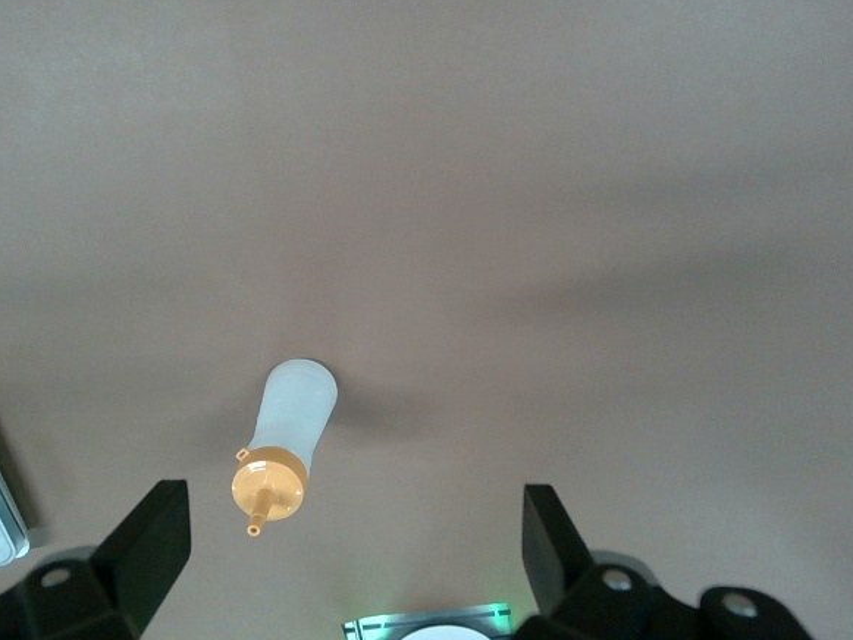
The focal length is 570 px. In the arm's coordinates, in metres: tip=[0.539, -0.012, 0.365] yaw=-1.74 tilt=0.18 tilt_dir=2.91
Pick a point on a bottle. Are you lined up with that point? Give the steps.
Bottle: at (285, 433)
Where the gripper would land: (386, 238)
Offset right in the picture ≈ -0.079 m
Offset up in the picture ≈ -0.131 m
Picture right, in the arm's axes = (cos(yaw), sin(yaw)) = (cos(-1.74), sin(-1.74)) = (-0.168, -0.986)
Picture up, in the arm's axes = (-sin(yaw), cos(yaw)) = (0.986, -0.168)
Move = offset right * picture right + offset up * picture up = -0.079 * (-0.168, -0.986) + (-0.131) * (0.986, -0.168) = (-0.116, 0.100) m
New position = tip + move = (0.539, -0.012) + (-0.116, 0.100) = (0.423, 0.088) m
Distance to move = sqrt((-0.116)^2 + 0.100^2) = 0.153 m
Lined up (within 0.02 m)? 0.153 >= 0.02, so no
